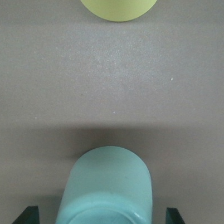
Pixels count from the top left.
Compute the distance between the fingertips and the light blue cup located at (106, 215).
5.2 centimetres

